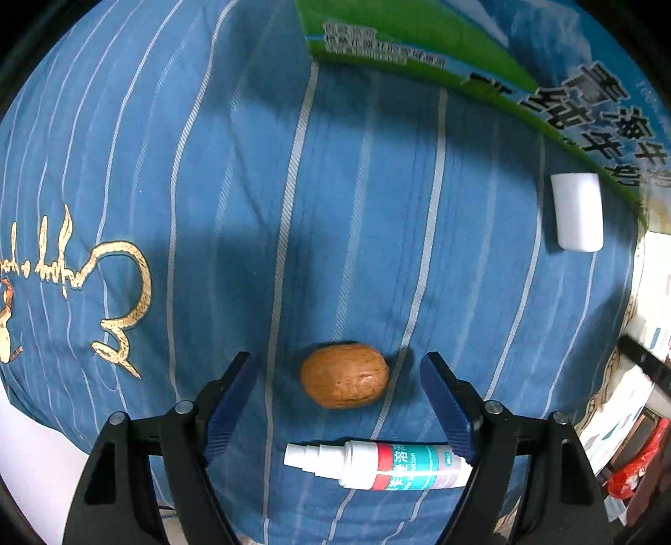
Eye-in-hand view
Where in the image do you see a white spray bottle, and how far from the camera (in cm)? (x=378, y=463), 12 cm
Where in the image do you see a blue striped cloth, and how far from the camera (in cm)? (x=210, y=168), 10 cm
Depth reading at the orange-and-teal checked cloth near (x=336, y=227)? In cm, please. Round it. No orange-and-teal checked cloth in view, so I can't say.
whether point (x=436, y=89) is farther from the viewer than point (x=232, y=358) no
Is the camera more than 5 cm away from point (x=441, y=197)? yes
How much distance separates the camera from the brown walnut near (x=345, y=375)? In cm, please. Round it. Its depth is about 11 cm.
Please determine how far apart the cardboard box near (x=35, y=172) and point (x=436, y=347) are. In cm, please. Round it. I don't see any cardboard box in this image.
